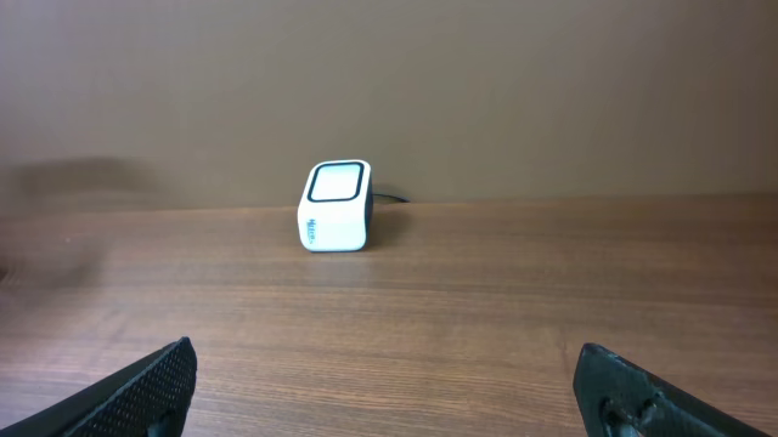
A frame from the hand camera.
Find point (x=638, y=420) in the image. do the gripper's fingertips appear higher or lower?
The gripper's fingertips are higher in the image.
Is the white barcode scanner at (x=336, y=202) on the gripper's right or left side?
Left, I think.
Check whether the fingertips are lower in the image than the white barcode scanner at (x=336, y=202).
Yes.
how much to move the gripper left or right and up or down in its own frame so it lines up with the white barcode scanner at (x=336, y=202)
To center the white barcode scanner at (x=336, y=202) on the tool axis, the gripper moves 67 millimeters to the left and 124 millimeters down.
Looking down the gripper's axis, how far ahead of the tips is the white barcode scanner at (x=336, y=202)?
The white barcode scanner at (x=336, y=202) is 403 millimeters ahead.
